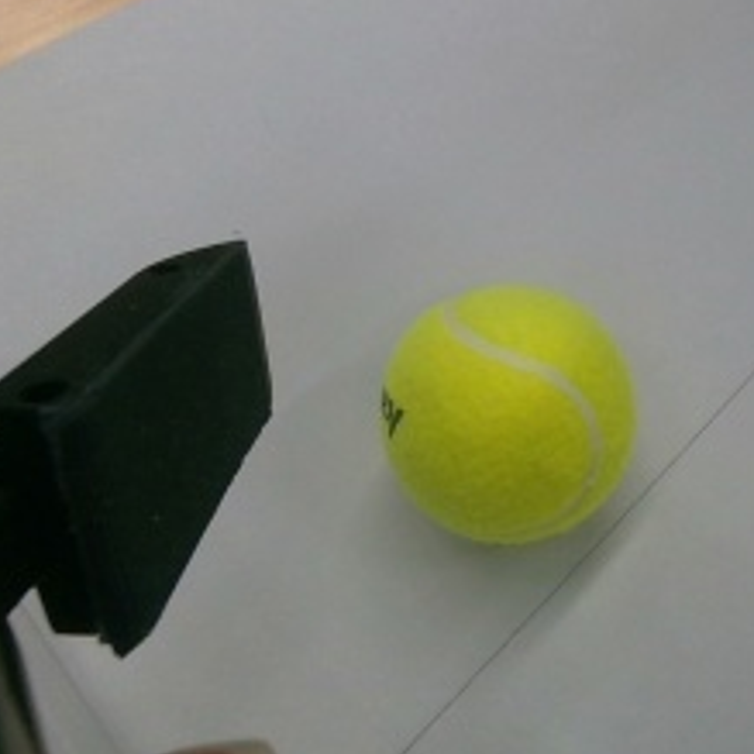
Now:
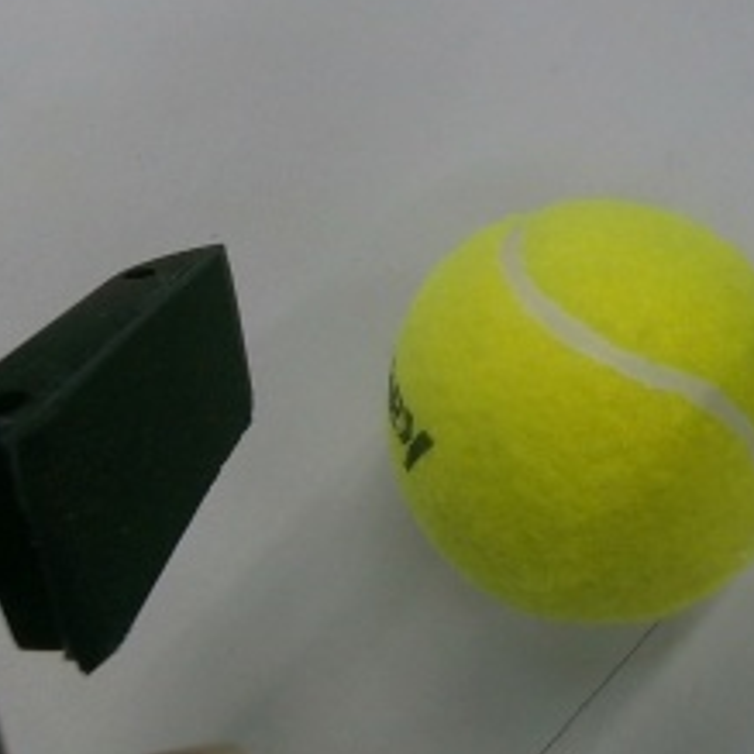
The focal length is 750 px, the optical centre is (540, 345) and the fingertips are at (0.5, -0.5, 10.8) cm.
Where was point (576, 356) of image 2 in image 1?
[478, 354]
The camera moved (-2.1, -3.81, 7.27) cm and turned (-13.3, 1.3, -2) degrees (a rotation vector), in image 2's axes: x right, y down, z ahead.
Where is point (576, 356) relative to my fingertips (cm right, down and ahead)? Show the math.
Same point in image 1: (478, 354)
Lens distortion: small
Without the rotation = (478, 354) rotated by (13.3, -1.3, 2) degrees = (462, 174)
Shift in y = 174 - 356 = -182 px
Pixels from centre = 174 - 345 = -171 px
Depth = (focal length × move down - pixels from centre × move ahead) / shift = (750 × (-3.81) - (-171) × 7.27) / (-182) = (-2857.5 - (-1243.17)) / (-182) = -1614.33 / (-182) = 8.9 cm
Right of the camera = (x - centre x) × depth / focal length = (576 - 540) × 8.9 / 750 = 0.4 cm
Down from the camera = (y - centre y) × depth / focal length = (356 - 345) × 8.9 / 750 = 0.1 cm
Offset = (right, down, depth) - fingertips = (0.4, 0.1, 8.9) - (0.5, -0.5, 10.8) = (-0.1, 0.6, -1.9) cm
Is that point where the fingertips would close? yes
